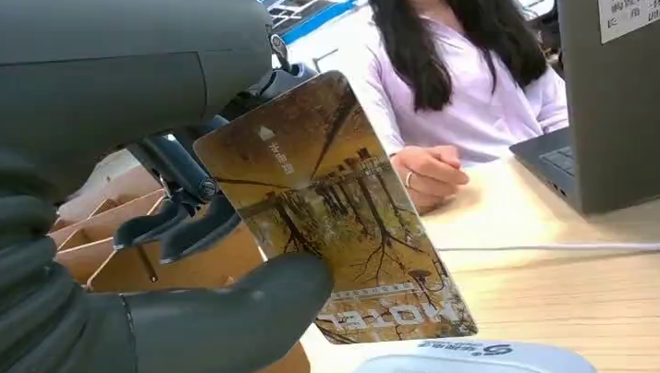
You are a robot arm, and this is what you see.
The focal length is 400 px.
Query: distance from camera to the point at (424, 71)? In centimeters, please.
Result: About 65.7 centimeters
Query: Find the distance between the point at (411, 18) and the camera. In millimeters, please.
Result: About 672 millimeters
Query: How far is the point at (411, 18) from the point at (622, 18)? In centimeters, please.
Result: About 55.5 centimeters
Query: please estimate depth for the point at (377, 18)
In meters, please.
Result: About 0.697 meters
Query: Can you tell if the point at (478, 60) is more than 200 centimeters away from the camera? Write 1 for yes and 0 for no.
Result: 0
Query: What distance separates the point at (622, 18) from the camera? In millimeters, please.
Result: About 160 millimeters
